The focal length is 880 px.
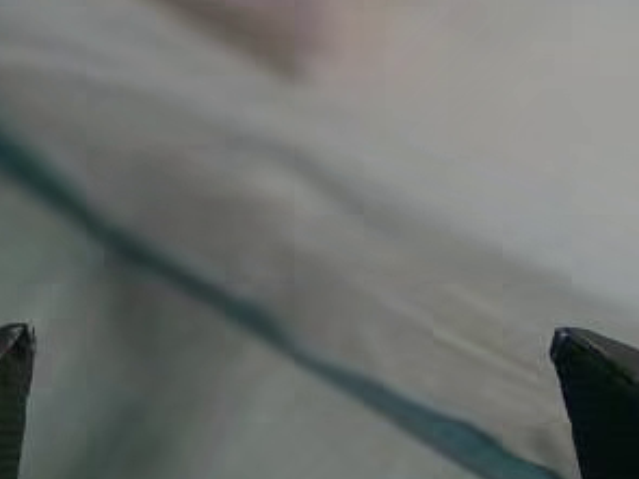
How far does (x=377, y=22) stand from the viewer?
339 mm

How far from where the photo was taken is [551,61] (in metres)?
0.33

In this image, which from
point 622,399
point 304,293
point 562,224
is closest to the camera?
point 622,399

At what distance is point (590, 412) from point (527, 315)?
24.1cm

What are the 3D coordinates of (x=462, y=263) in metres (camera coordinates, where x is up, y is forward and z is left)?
(-0.009, 0.347, -0.057)

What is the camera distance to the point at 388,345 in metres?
0.42

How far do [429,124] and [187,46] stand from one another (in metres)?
0.12

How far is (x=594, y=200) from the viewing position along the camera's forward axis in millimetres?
314

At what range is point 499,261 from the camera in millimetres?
335

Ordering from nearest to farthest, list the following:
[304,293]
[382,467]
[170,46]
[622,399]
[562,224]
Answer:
[622,399]
[562,224]
[170,46]
[304,293]
[382,467]

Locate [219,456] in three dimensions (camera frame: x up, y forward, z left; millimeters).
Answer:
(-185, 730, 85)

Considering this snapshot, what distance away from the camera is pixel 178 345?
788 millimetres

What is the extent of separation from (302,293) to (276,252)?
2.8 centimetres

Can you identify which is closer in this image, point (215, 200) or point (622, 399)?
point (622, 399)

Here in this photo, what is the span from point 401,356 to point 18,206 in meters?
0.57

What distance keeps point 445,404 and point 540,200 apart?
155 mm

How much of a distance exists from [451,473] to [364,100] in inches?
17.73

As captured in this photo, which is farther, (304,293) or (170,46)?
(304,293)

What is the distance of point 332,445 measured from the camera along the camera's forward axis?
2.366ft

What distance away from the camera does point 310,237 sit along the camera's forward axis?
39.5 centimetres

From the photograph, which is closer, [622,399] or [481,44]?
[622,399]

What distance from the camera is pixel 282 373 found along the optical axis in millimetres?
754

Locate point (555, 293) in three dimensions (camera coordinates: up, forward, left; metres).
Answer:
(-0.020, 0.328, -0.088)
